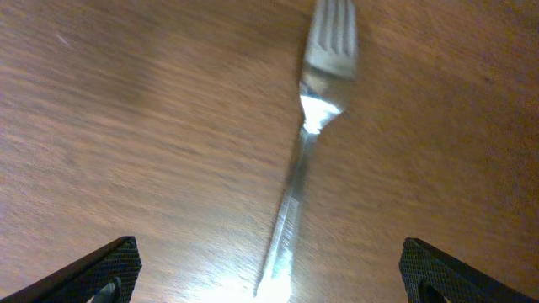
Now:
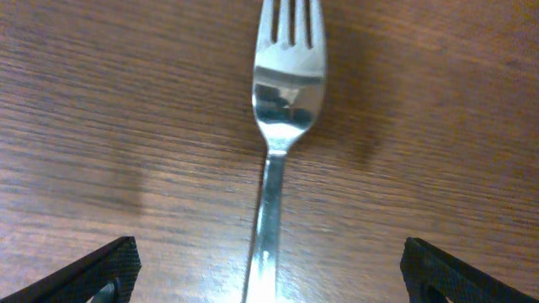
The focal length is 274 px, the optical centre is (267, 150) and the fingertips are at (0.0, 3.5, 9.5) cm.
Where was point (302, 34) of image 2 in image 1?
[339, 42]
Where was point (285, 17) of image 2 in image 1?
[327, 28]
